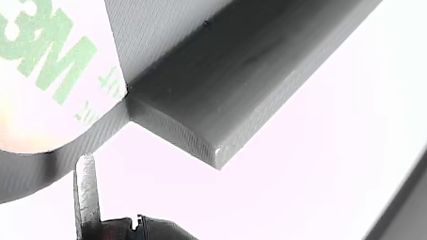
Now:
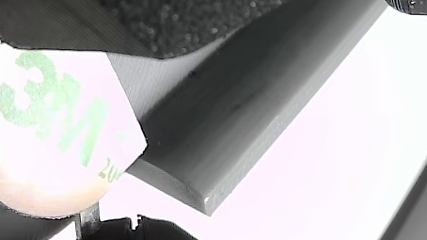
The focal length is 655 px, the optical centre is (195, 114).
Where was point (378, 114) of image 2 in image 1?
[381, 95]
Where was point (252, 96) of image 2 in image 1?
[268, 50]
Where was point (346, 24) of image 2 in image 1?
out of view
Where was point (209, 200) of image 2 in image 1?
[220, 151]
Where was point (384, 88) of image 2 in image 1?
[388, 70]
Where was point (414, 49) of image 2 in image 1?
[420, 33]
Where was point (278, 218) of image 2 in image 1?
[276, 192]
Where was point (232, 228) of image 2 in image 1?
[229, 198]
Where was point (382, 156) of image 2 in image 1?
[382, 139]
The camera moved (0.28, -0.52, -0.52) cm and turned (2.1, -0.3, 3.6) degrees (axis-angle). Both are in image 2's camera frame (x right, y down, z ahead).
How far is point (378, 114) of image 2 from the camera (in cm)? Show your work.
Match in image 1: (381, 95)
Lens distortion: too large to triangulate
Depth by eye ≈ 44.5 cm
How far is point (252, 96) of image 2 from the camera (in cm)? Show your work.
Match in image 1: (268, 50)
Lens distortion: small
With the camera's turn undone = (268, 50) rotated by (-2.1, 0.3, -3.6) degrees = (268, 70)
Disparity in y = 70 - 96 = -26 px
Pixels from centre = 70 - 114 = -44 px
Depth = (focal length * move down - pixels from centre * move ahead) / disparity = (655 * (-0.52) - (-44) * (-0.52)) / (-26) = (-340.6 - 22.88) / (-26) = -363.48 / (-26) = 14.0 cm
